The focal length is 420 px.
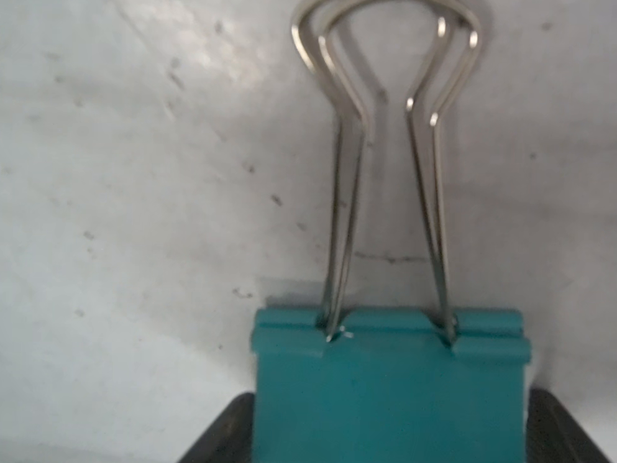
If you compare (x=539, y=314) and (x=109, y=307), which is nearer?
(x=539, y=314)

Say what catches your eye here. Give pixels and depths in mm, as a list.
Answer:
- teal binder clip (388, 406): 82 mm

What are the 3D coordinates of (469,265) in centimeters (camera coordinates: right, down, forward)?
(2.8, 0.6, 7.0)

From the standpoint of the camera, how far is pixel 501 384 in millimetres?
76

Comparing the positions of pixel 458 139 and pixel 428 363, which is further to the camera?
pixel 428 363

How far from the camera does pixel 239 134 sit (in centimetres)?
6.5

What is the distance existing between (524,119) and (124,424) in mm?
125

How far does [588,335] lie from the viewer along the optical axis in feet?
0.242

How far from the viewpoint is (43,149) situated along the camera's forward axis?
7.5 cm

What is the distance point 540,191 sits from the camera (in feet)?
0.191

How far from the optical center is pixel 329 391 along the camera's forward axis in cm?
8.5

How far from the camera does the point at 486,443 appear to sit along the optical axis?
0.078 meters

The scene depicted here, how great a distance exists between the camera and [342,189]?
0.067 metres

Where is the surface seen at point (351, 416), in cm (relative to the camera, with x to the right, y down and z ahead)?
(0.9, 3.2, 8.4)

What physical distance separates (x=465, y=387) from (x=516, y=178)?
40mm

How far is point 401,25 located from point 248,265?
49 mm

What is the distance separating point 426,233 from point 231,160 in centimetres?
3.3

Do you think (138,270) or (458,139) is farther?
(138,270)
